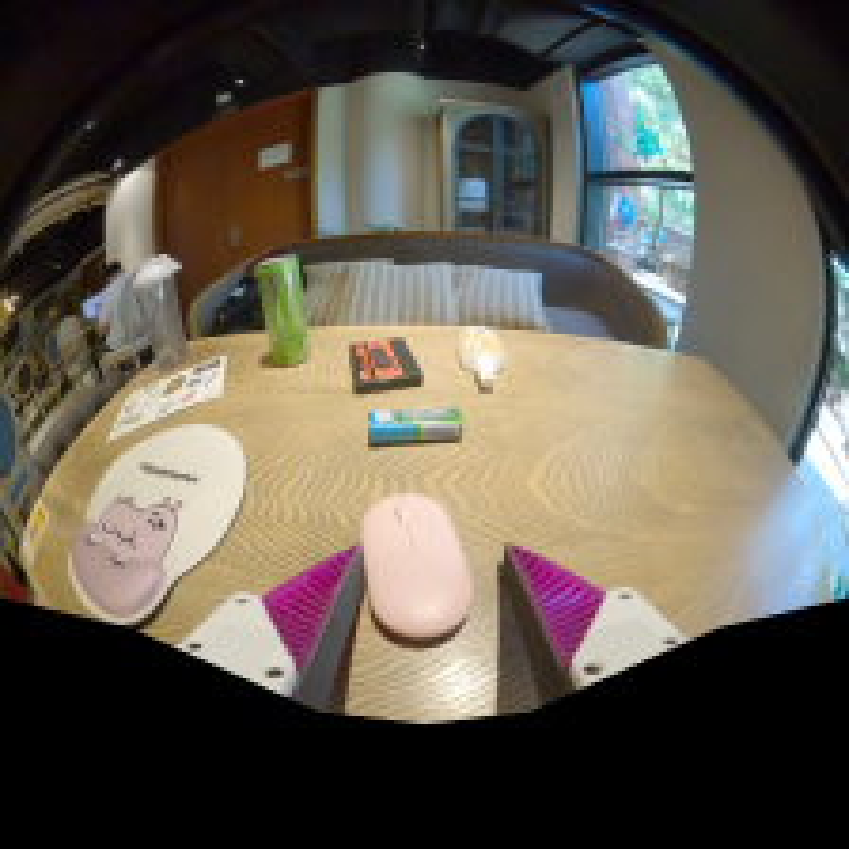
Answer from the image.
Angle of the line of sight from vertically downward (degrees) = 54
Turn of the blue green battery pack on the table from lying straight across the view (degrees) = 3
